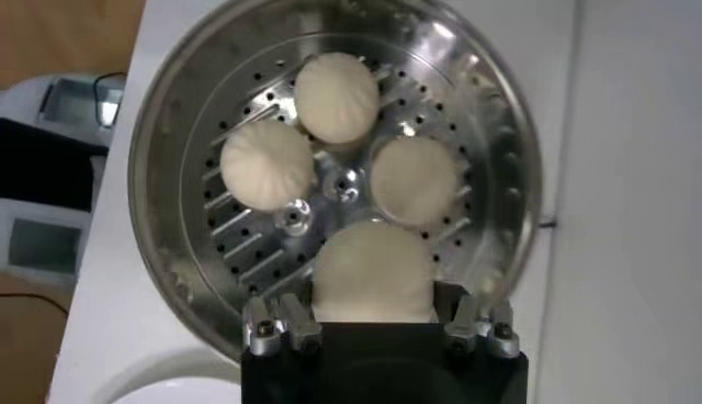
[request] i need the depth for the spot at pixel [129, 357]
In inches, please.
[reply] 17.1 in
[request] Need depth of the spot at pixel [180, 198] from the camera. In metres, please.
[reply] 0.308 m
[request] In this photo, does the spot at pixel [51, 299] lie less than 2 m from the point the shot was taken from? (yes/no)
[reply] yes
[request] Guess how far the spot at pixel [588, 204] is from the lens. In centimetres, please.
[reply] 44.4 cm
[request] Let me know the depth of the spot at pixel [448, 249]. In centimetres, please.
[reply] 32.5 cm
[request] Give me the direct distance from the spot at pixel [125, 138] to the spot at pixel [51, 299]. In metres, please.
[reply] 1.031 m
